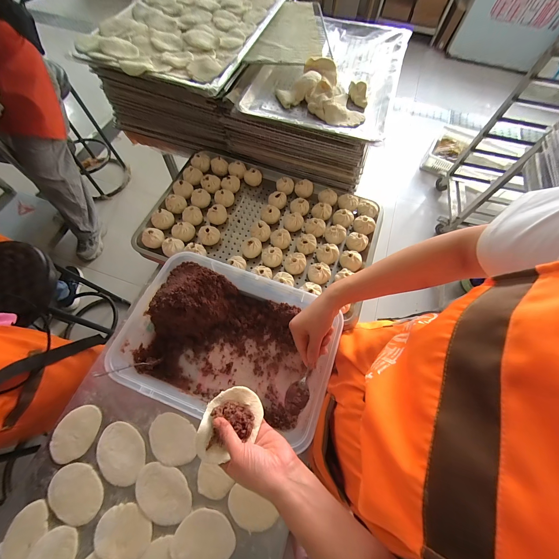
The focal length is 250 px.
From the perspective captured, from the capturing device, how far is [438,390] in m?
0.203

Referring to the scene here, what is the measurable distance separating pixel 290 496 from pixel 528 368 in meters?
0.258

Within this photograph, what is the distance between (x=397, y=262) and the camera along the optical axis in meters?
0.378

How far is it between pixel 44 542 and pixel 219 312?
1.517 feet

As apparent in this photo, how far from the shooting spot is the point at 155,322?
0.519 meters

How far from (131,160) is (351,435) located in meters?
1.765

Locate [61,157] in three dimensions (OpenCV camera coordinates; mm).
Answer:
(-931, -520, 1070)

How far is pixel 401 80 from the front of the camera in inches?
69.72

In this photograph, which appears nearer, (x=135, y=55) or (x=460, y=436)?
(x=460, y=436)

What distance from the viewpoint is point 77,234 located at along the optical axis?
1.267m

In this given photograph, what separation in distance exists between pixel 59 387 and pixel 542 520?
748 mm

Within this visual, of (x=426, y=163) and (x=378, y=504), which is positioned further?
(x=426, y=163)

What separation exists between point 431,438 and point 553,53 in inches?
65.99

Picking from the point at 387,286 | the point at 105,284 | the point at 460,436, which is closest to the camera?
the point at 460,436

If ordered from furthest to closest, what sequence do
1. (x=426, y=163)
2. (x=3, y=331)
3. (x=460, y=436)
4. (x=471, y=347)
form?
(x=426, y=163) > (x=3, y=331) > (x=471, y=347) > (x=460, y=436)

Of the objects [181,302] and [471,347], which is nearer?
[471,347]

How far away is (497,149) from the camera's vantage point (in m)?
1.456

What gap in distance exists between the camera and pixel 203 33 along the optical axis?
64.7 centimetres

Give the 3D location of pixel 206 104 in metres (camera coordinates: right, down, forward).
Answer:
(-0.189, -0.450, 0.646)

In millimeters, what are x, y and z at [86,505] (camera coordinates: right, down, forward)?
(-340, 398, 442)

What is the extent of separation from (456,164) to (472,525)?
1.963 metres

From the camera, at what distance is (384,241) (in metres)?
1.771

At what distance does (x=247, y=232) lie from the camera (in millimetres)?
667
